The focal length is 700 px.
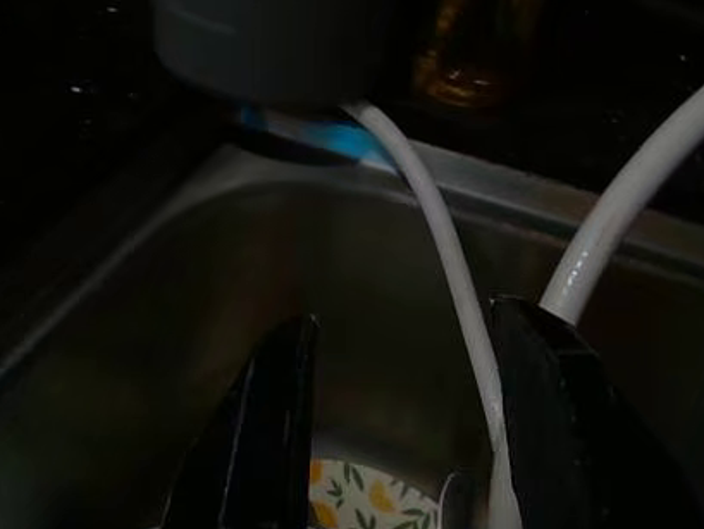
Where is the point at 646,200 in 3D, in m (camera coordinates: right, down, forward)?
(0.071, -0.016, 0.168)

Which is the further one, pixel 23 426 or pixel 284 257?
pixel 284 257

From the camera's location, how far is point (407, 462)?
0.342 meters

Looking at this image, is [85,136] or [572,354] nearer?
[572,354]

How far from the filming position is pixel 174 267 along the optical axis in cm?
27.2

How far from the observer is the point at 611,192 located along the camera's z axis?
0.556 ft

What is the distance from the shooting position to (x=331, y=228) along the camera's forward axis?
0.951 ft

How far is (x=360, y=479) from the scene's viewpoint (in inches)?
13.68

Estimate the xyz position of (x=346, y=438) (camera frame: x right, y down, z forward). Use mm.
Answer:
(-3, 84, 343)

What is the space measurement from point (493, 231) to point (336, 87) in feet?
0.287

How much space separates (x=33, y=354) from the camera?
21.3 cm

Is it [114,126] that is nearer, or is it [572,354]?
[572,354]

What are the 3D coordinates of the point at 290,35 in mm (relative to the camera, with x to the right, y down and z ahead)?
(-24, -88, 263)

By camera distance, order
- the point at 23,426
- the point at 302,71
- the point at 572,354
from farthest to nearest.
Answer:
the point at 302,71, the point at 23,426, the point at 572,354

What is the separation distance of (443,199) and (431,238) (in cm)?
1.8

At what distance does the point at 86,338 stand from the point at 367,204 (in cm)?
11.7

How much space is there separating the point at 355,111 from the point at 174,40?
0.078 meters

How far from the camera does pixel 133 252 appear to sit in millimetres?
252

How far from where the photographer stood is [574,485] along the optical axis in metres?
0.075

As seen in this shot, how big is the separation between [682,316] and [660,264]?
0.073 feet

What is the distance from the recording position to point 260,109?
291mm

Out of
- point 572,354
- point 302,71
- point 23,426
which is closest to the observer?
point 572,354

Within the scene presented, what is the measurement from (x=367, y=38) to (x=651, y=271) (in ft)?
0.473
